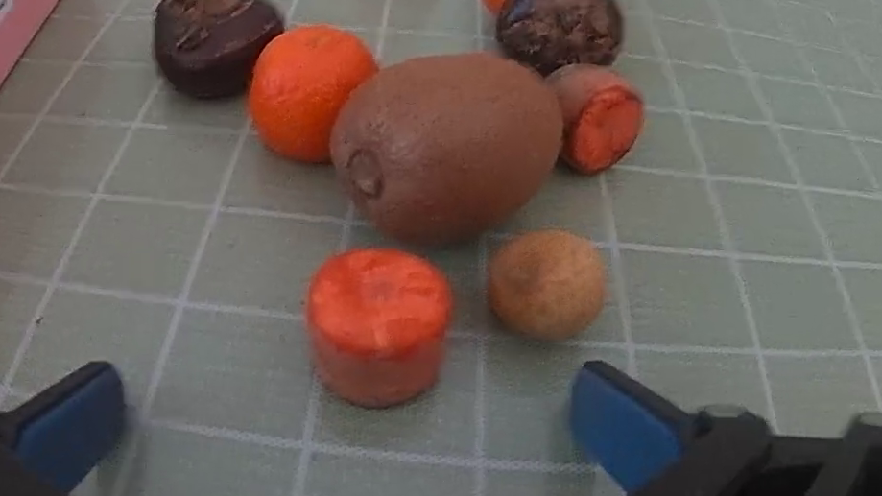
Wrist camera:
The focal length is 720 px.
The real width of the brown kiwi located at (443,146) is roughly 5.4 centimeters.
The brown kiwi located at (443,146) is at a depth of 15.6 centimeters.
